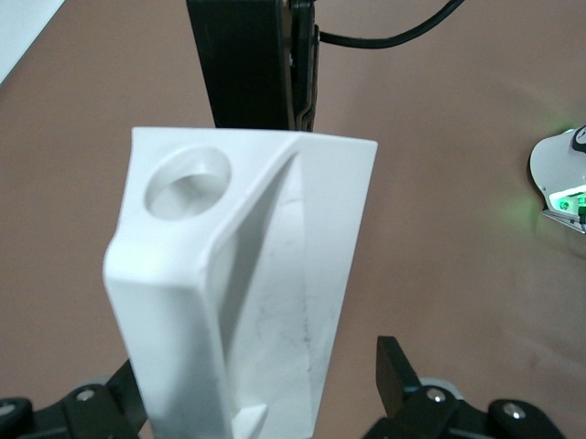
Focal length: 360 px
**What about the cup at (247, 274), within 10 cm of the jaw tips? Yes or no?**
Yes

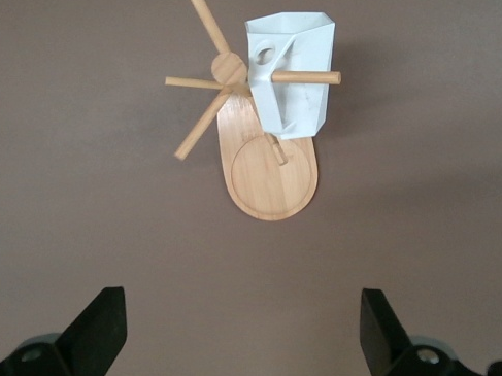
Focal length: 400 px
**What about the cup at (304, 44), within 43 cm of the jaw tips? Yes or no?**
Yes

